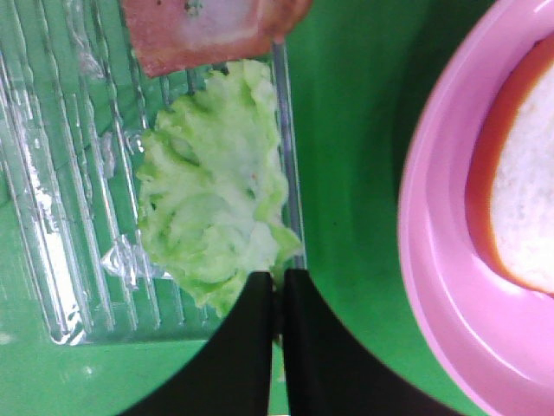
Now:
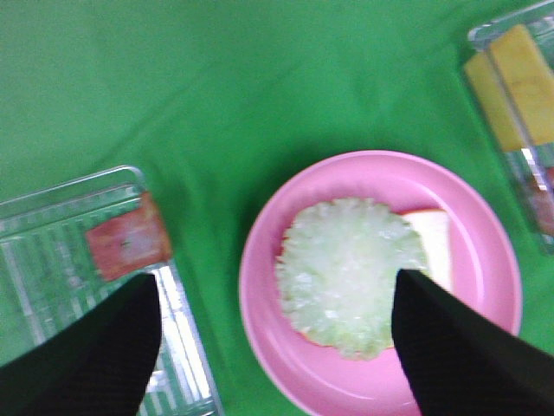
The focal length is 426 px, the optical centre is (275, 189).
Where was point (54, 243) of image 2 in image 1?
out of view
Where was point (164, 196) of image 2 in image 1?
out of view
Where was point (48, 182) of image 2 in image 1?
out of view
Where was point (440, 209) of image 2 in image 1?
out of view
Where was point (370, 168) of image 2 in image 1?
out of view
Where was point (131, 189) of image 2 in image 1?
out of view
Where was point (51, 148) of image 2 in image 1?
out of view
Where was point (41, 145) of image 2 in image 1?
out of view
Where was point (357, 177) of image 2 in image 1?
out of view
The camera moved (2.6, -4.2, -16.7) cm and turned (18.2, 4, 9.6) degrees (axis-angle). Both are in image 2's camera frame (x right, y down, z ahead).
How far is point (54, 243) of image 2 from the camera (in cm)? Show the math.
Same point in image 1: out of view, so can't triangulate
Depth by eye ≈ 33.3 cm
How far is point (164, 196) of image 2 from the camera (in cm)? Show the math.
Same point in image 1: out of view, so can't triangulate
Depth by eye ≈ 33.9 cm
